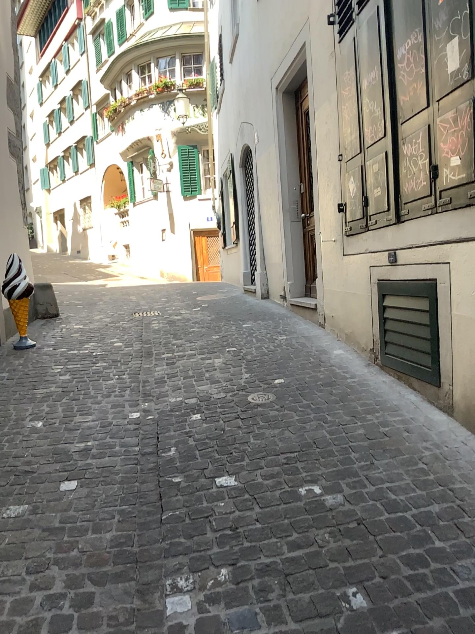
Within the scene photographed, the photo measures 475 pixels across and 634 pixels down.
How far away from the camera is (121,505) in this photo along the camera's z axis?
7.87 ft

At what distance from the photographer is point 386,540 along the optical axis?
201 cm

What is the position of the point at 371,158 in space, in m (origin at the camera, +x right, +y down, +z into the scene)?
(0.96, -1.13, 3.81)

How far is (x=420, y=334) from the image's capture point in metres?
3.32

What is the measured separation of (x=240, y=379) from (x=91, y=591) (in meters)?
2.26

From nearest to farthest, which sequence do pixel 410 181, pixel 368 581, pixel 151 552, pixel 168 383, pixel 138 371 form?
pixel 368 581
pixel 151 552
pixel 410 181
pixel 168 383
pixel 138 371

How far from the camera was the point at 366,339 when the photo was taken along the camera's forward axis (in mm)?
4281

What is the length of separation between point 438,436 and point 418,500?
650mm

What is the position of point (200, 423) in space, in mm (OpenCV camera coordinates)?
(-235, 667, 3254)

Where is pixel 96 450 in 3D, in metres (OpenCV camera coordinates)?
(-0.79, 0.76, 2.95)

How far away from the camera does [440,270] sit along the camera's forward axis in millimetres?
3010

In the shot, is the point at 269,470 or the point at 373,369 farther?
the point at 373,369

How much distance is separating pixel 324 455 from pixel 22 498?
4.84 ft

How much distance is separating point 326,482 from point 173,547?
0.76 metres

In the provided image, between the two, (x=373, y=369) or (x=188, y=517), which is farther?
(x=373, y=369)

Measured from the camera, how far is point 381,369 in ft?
13.1

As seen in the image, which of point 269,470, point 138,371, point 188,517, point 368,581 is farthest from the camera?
point 138,371

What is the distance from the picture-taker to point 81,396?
3842mm

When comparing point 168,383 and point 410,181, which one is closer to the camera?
point 410,181

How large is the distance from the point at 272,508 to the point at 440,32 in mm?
2492

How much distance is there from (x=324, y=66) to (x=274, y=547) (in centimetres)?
417

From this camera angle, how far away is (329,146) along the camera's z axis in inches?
189

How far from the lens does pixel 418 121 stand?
3.02 meters
